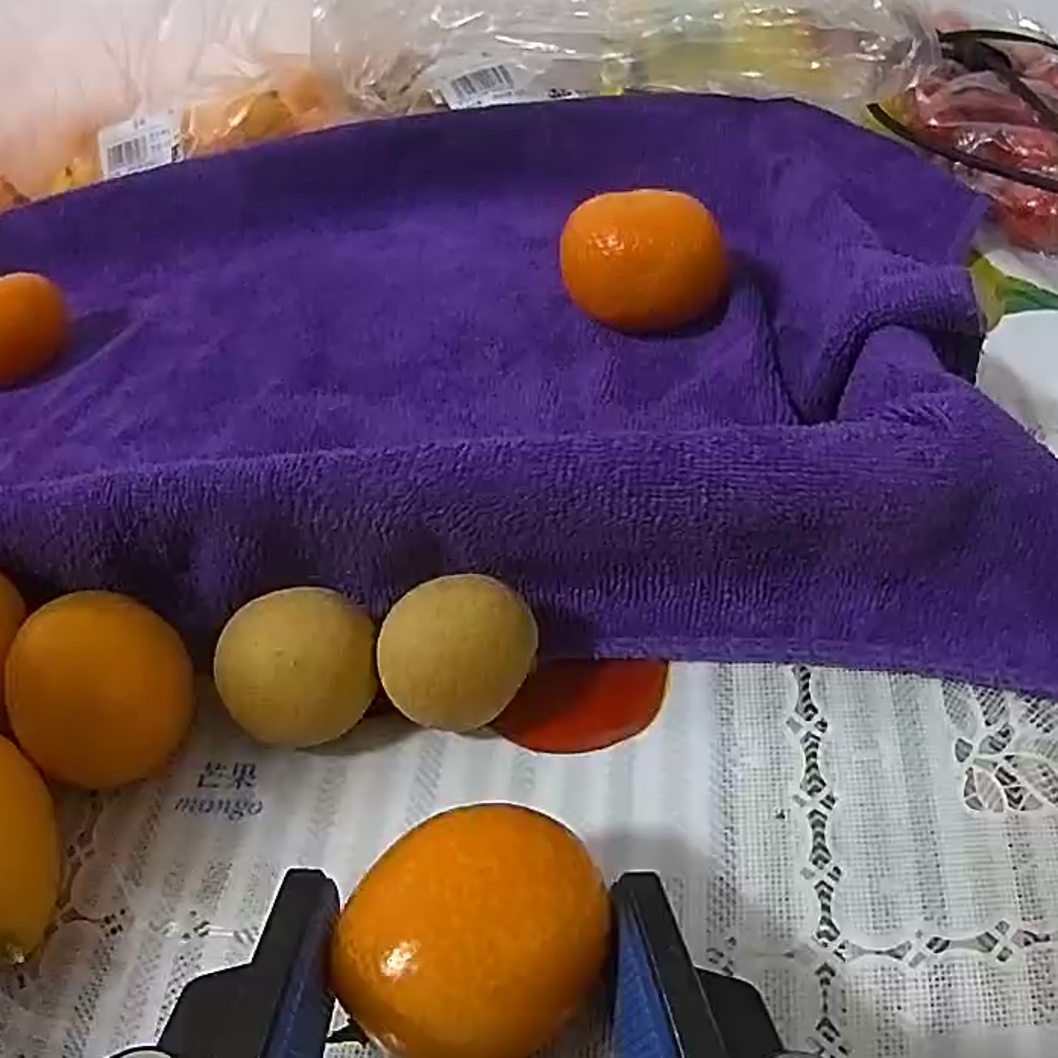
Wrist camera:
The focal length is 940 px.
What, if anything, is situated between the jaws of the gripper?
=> A shiny orange fruit.
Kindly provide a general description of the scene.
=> A purple cloth is spread over a table with a white, lace-patterned covering, and round fruits in orange and tan tones lie on and around it. Clear plastic bags, some bearing barcode labels, are visible in the background.
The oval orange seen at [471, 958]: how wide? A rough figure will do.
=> 3 cm.
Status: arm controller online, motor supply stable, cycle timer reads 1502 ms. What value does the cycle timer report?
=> The cycle timer reports 1502 ms.
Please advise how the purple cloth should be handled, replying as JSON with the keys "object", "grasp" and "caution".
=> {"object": "purple cloth", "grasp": "pinch a free edge or a raised fold", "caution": "remove the fruit resting on it first so that nothing rolls off"}
